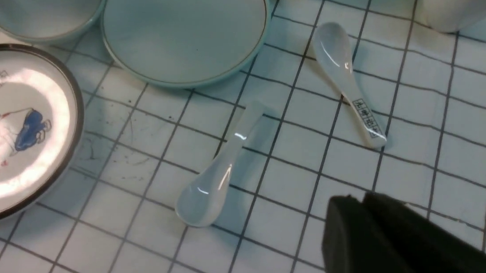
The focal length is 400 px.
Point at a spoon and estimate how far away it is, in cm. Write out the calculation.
Location: (220, 170)
Endpoints: (188, 225), (254, 102)
Span in the image = √((254 - 188)² + (225 - 102)²) = 140 px
Actual span ≈ 13.6 cm
Depth = focal length · actual span / span in the image = 400 · 13.6 / 140 = 38.9 cm
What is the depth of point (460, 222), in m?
0.352
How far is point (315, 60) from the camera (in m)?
0.428
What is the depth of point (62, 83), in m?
0.413
